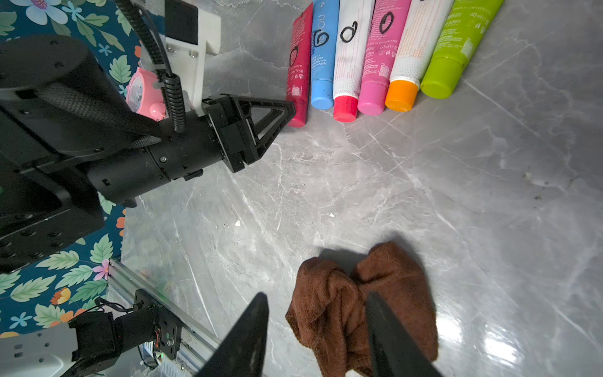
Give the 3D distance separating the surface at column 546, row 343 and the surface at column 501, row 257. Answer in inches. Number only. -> 2.5
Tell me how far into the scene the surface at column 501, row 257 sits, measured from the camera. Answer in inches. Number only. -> 7.1
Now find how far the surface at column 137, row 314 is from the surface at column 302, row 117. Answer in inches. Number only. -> 20.5
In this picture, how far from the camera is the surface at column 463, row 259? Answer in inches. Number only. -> 7.7
